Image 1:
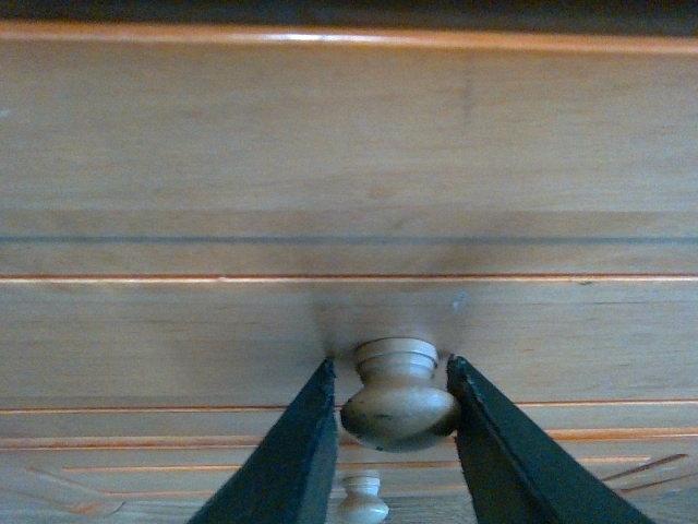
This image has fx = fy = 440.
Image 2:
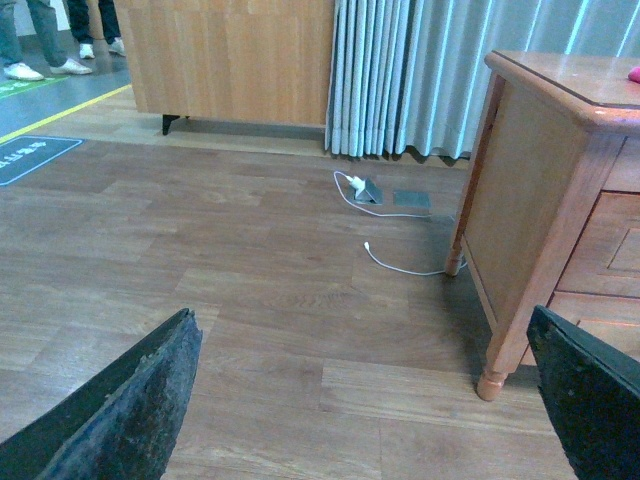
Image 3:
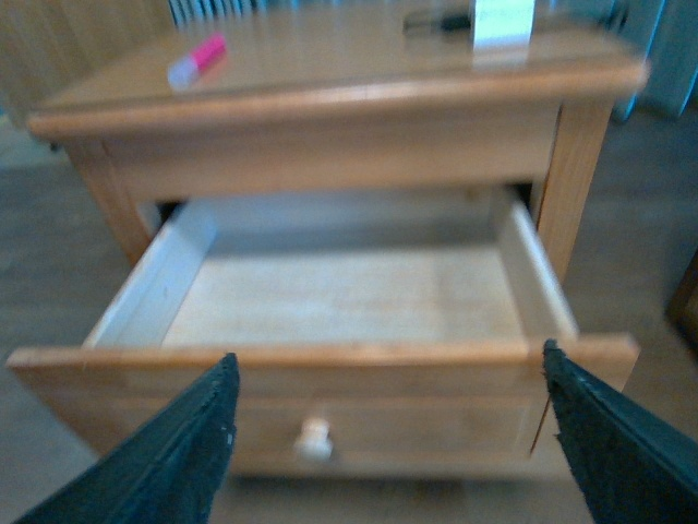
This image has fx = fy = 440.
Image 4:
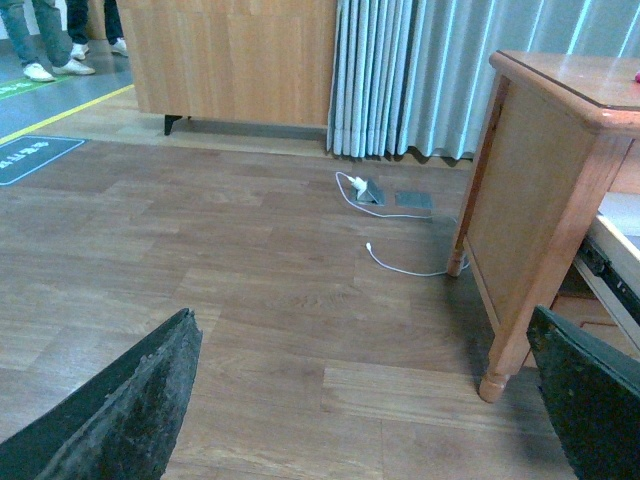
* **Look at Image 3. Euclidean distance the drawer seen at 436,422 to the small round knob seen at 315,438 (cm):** 7.9
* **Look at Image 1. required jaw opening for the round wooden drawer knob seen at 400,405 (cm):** 1.9
